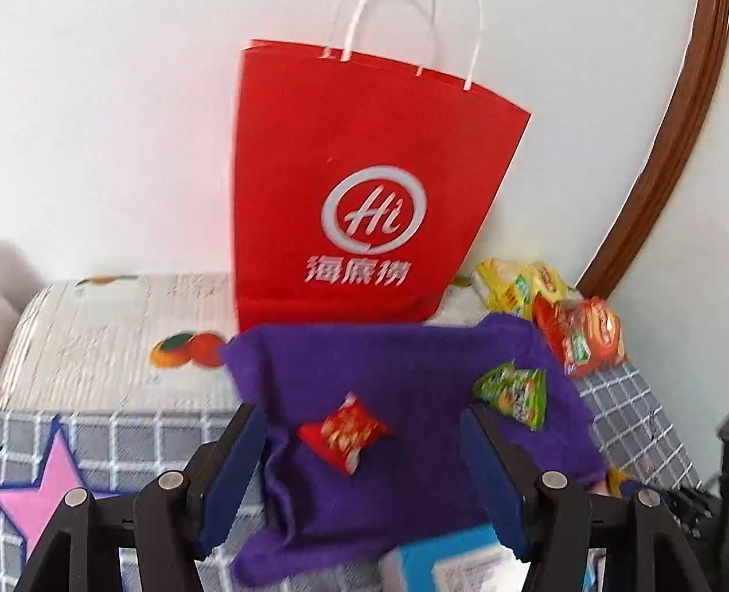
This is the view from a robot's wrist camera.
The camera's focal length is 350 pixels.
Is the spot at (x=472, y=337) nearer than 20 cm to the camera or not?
No.
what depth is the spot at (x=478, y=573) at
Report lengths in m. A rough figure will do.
0.17
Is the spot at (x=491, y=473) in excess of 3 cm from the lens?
Yes.
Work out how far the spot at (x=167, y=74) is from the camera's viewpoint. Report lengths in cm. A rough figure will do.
24
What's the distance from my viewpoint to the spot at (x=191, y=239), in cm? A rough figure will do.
37
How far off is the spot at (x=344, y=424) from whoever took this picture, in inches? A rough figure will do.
11
